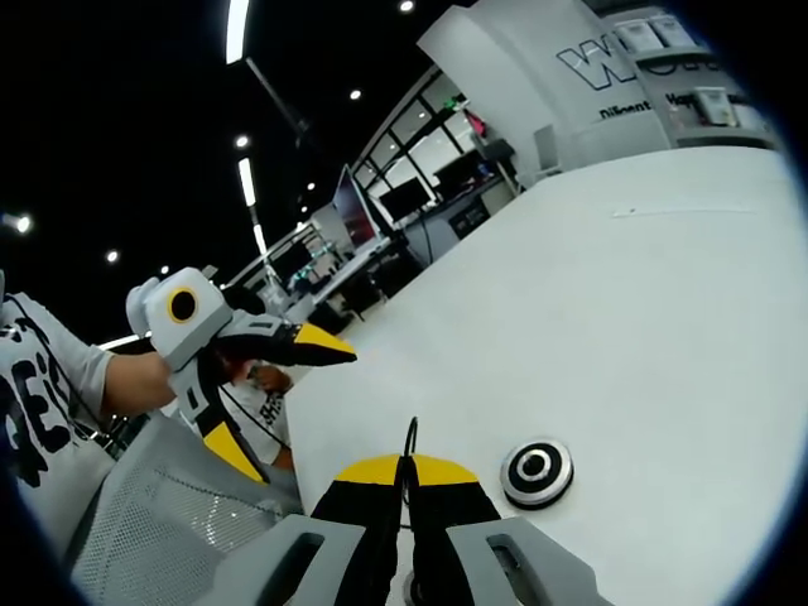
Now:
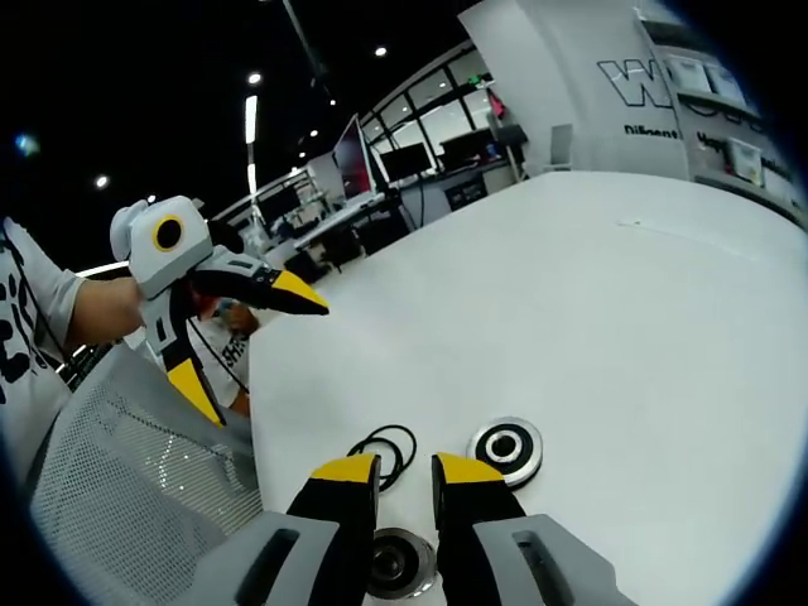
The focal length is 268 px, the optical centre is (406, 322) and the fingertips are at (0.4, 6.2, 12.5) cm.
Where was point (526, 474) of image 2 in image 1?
[555, 491]
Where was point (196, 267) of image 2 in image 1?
[218, 333]
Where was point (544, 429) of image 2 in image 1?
[573, 443]
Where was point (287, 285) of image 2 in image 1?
[310, 339]
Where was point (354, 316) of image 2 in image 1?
[382, 359]
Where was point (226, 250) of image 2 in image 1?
[245, 313]
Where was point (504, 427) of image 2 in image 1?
[533, 446]
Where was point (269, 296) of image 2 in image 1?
[294, 351]
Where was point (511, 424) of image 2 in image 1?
[540, 443]
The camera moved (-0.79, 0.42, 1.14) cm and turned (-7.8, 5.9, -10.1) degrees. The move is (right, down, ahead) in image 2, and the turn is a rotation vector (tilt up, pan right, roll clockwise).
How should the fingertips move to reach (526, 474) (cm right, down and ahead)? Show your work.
Same point in image 1: (555, 491)
Lens distortion: too large to triangulate
Depth by eye: about 10.8 cm
Right of the camera: about 6.0 cm
Down from the camera: about 7.5 cm
From the fingertips = (right, down, depth) - fingertips = (6.0, 7.5, 10.8) - (0.4, 6.2, 12.5) = (5.6, 1.3, -1.7) cm
If I closed now, would that point be between the fingertips? no
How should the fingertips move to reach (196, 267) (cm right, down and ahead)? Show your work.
Same point in image 1: (218, 333)
Lens distortion: too large to triangulate
Depth by eye: about 17.7 cm
Right of the camera: about -18.3 cm
Down from the camera: about -4.9 cm
From the fingertips = (right, down, depth) - fingertips = (-18.3, -4.9, 17.7) - (0.4, 6.2, 12.5) = (-18.7, -11.1, 5.2) cm
If I closed now, would that point be between the fingertips? no
